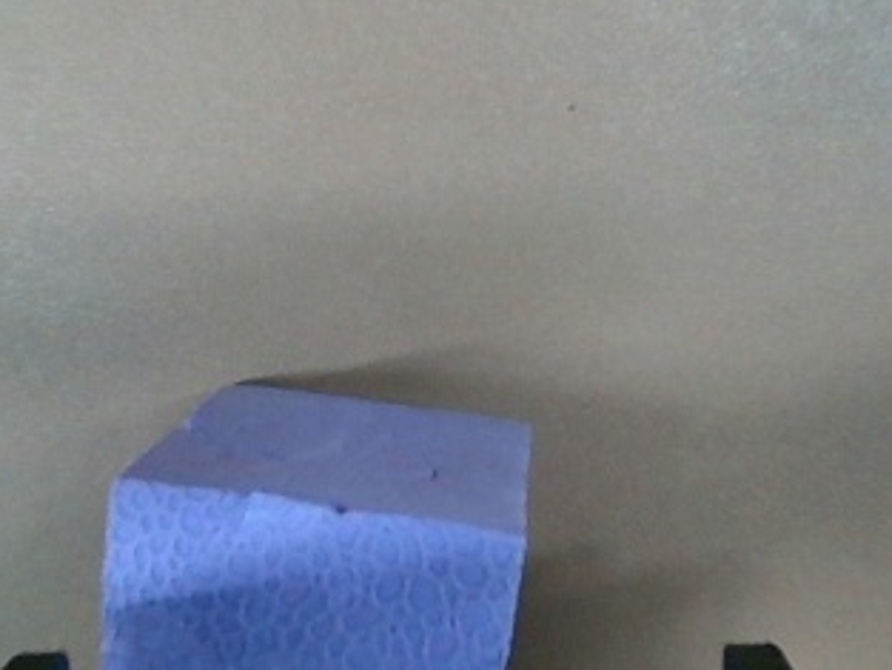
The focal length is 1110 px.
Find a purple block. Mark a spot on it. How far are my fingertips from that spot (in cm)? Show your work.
Where the fingertips would meet: at (401, 662), depth ≈ 16.4 cm
Purple block: at (312, 548), depth ≈ 15.0 cm
Ahead = object depth - fingertip depth = 15.0 - 16.4 = -1.4 cm
Right of the fingertips ≈ -1.1 cm
Down from the fingertips ≈ -2.1 cm
Straight-line distance = sqrt(ahead^2 + right^2 + down^2) = sqrt((-1.4)^2 + (-1.1)^2 + (-2.1)^2) = 2.8 cm
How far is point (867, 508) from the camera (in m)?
0.205
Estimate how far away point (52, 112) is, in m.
0.205
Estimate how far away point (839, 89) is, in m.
0.196
